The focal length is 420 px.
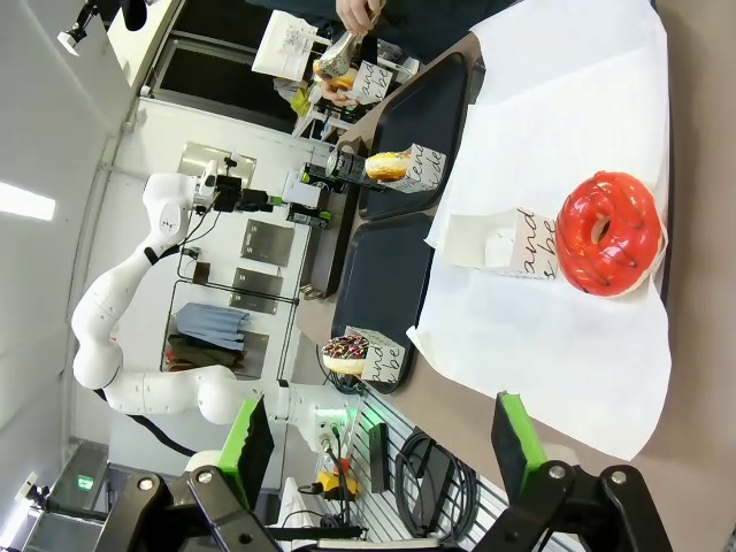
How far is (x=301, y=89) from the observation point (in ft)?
9.24

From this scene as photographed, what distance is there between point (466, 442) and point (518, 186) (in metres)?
0.27

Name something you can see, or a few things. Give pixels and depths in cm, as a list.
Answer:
- red donut (610, 234): 24.8 cm

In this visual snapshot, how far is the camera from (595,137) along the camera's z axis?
30.6 cm

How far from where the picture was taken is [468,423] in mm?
414

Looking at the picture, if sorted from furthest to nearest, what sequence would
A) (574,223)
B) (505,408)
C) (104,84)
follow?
1. (104,84)
2. (574,223)
3. (505,408)

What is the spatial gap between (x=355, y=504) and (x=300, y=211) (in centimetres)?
73.2

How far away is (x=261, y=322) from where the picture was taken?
3.76 m

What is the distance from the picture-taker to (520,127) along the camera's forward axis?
0.40 metres

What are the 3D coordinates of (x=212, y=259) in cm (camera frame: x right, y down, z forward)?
(-140.6, -22.3, 355.7)

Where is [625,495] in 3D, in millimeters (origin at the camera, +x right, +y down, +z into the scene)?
(60, 49, 75)

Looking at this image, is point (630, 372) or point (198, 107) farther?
point (198, 107)

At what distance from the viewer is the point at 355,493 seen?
0.91m

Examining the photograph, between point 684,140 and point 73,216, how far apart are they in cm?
377.4

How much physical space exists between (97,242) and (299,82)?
7.929 feet

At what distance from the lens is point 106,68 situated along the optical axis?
2.56 meters

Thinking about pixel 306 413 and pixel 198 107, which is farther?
pixel 198 107

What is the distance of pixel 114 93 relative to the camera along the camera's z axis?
2.88 m
